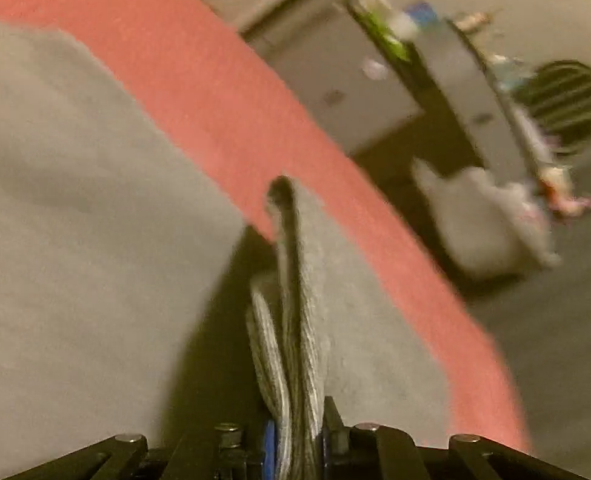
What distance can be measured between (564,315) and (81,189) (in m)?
1.63

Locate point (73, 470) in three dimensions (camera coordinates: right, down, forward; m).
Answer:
(-0.044, 0.043, 0.073)

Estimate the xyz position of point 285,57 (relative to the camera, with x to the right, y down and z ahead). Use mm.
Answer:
(-28, -536, 1258)

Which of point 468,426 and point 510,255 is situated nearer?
point 468,426

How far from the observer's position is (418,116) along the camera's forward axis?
140.4 centimetres

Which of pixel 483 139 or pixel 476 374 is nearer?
pixel 476 374

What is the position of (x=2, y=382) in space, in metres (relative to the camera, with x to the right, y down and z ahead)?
(-0.100, 0.045, 0.125)

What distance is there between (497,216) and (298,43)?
778mm

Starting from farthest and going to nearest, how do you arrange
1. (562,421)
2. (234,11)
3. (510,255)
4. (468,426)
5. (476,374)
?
(234,11), (510,255), (562,421), (476,374), (468,426)

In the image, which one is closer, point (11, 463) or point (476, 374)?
point (11, 463)

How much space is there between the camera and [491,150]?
1.42 metres

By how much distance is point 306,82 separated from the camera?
51.43 inches

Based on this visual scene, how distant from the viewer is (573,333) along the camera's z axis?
1329 millimetres

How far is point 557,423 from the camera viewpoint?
1.15m

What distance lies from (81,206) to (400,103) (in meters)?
1.30

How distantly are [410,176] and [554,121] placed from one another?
79.7 cm

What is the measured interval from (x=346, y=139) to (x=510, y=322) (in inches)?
34.93

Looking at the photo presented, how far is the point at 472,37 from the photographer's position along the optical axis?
59.03 inches

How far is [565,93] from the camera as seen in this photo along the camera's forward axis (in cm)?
159.6

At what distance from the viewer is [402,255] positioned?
1.709 ft

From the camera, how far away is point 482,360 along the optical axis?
614mm

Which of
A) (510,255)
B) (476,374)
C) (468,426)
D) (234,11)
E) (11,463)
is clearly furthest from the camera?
(234,11)

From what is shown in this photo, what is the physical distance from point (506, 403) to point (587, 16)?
5.254 feet
